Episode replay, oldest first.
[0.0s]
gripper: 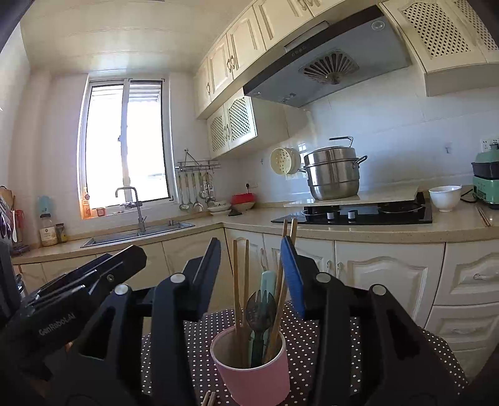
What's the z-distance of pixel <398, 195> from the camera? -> Close to 55.2 centimetres.
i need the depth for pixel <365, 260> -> It's roughly 51.5 centimetres from the lens.
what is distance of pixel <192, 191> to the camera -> Estimated at 171.8 centimetres.
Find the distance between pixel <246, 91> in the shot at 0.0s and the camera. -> It's roughly 99.4 centimetres from the lens.
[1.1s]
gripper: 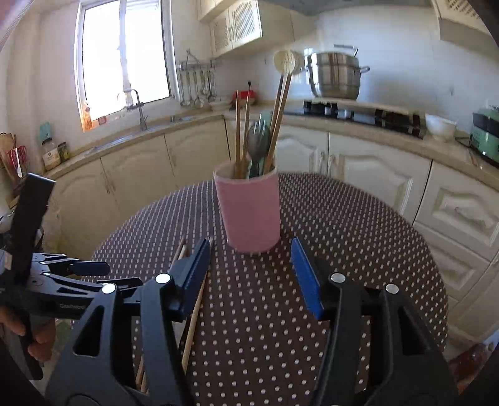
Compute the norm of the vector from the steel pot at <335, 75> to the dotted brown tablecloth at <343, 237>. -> About 80.3 centimetres apart.
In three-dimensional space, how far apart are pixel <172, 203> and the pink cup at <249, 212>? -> 24.2 centimetres or so.
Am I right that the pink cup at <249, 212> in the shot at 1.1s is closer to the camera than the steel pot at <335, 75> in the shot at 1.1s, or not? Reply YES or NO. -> YES
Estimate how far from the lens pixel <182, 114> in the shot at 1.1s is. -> About 154.2 centimetres from the camera.
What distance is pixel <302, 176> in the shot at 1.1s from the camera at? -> It's roughly 44.2 centimetres from the lens.
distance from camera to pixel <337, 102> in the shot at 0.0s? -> 105.0 centimetres from the camera.
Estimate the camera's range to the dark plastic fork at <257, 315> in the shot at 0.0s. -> Looks like 17.7 centimetres.
